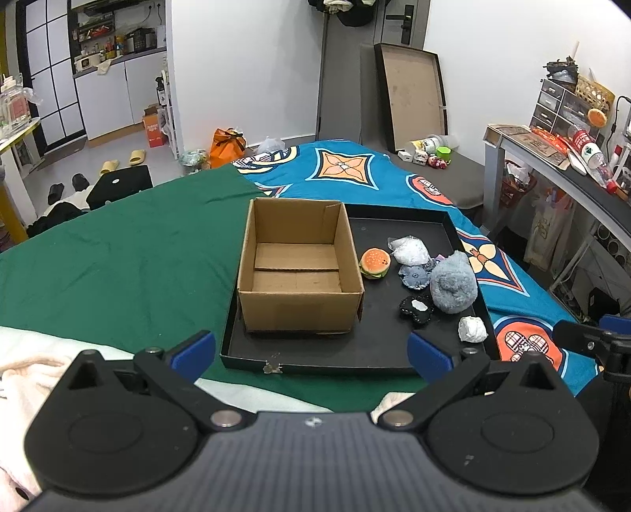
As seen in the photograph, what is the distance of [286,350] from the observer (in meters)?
0.398

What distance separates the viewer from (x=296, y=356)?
39.3cm

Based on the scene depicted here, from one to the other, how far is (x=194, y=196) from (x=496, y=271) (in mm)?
709

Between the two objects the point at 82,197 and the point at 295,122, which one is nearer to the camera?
the point at 82,197

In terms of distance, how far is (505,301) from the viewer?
0.467 metres

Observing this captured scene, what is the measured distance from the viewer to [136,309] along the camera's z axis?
43.3 cm

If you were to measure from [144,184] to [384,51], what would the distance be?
1.171m

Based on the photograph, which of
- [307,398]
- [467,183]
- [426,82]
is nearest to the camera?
[307,398]

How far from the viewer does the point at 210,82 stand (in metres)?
1.332

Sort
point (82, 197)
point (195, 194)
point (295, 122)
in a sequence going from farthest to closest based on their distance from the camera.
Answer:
1. point (295, 122)
2. point (82, 197)
3. point (195, 194)

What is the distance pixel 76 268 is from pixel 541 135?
121.8cm

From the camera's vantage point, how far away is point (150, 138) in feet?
6.107

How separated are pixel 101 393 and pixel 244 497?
0.049 metres

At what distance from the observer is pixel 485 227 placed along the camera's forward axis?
0.881 meters

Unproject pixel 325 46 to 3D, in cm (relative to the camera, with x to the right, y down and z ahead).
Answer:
(8.7, -136.5, 148.1)

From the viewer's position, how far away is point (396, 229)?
0.591 m

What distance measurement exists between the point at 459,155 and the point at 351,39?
36.74 inches

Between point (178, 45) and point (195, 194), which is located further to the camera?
point (178, 45)

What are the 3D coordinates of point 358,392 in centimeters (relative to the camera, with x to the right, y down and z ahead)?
(6.2, 17.3, 36.0)

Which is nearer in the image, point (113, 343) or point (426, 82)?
point (113, 343)

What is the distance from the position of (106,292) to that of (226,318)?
0.900 feet

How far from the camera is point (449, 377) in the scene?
0.243 ft

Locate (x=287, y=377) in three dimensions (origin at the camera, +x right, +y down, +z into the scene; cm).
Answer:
(-3.2, 15.4, 37.1)
